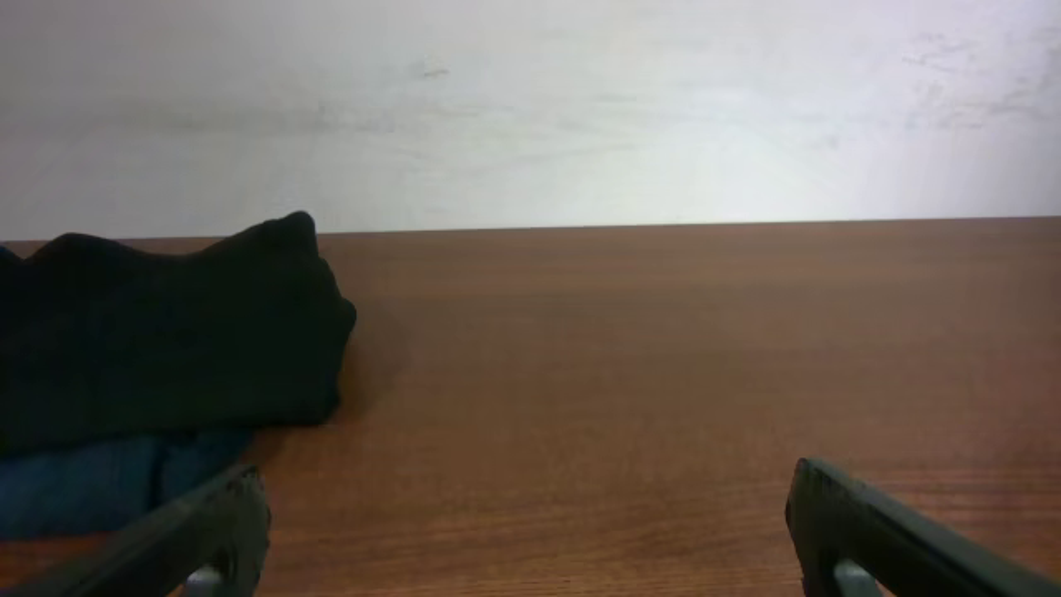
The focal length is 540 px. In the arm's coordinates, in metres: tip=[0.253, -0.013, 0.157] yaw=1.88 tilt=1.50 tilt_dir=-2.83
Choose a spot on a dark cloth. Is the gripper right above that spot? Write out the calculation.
Dark cloth: at (159, 342)
Where the gripper would land: below the picture
Offset right in the picture ~ -0.242 m
Offset up in the picture ~ 0.221 m
Picture right, in the arm's axes = (cos(yaw), sin(yaw)) = (cos(1.88), sin(1.88)) = (-0.304, 0.953)
Picture up, in the arm's axes = (-sin(yaw), cos(yaw)) = (-0.953, -0.304)
Move = offset right * picture right + offset up * picture up = -0.242 * (-0.304, 0.953) + 0.221 * (-0.953, -0.304) = (-0.137, -0.298) m
New position = tip + move = (0.253, -0.013) + (-0.137, -0.298) = (0.116, -0.311) m
Length of the move = sqrt((-0.137)**2 + (-0.298)**2) = 0.328 m
Lined up (within 0.02 m)? 0.328 >= 0.02, so no
